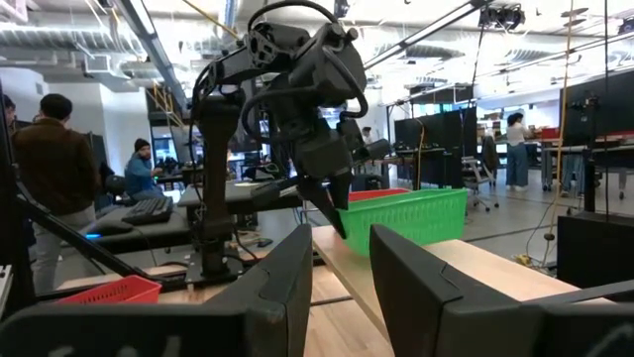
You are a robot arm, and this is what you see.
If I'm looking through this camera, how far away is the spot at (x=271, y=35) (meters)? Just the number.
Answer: 0.37
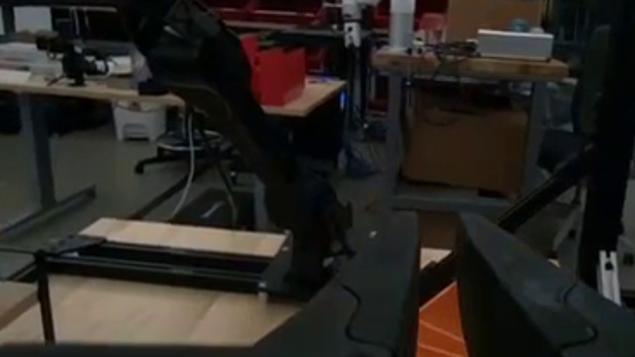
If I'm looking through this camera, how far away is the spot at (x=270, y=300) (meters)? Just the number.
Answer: 0.79
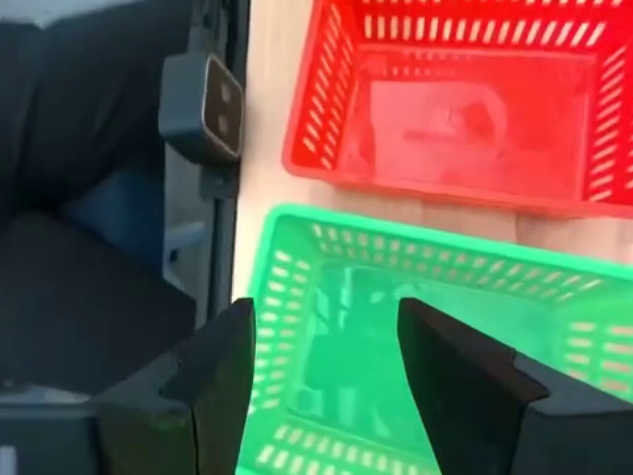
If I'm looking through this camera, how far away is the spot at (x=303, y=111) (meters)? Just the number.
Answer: 0.19
